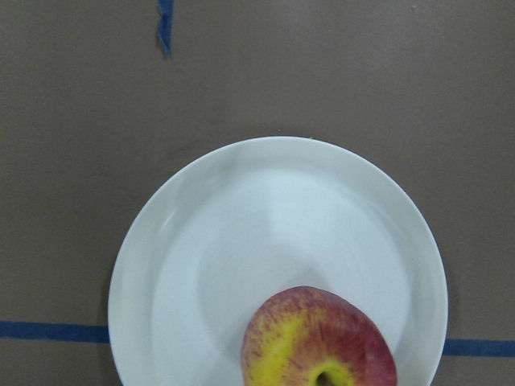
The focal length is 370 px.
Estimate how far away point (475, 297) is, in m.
0.226
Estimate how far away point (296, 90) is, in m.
0.231
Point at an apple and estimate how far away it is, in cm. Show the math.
Location: (318, 346)
Edges: (245, 336), (381, 336)
Span in pixels = 381 - 245 = 136 px
True span ~ 7.1 cm
Distance from the camera = focal length * true span / span in pixels = 370 * 7.1 / 136 = 19.3 cm
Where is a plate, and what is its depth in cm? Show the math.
Location: (241, 240)
Edges: (117, 261), (441, 261)
Span in pixels = 441 - 117 = 324 px
True span ~ 17.9 cm
Distance from the camera = focal length * true span / span in pixels = 370 * 17.9 / 324 = 20.4 cm
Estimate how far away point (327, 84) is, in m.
0.232
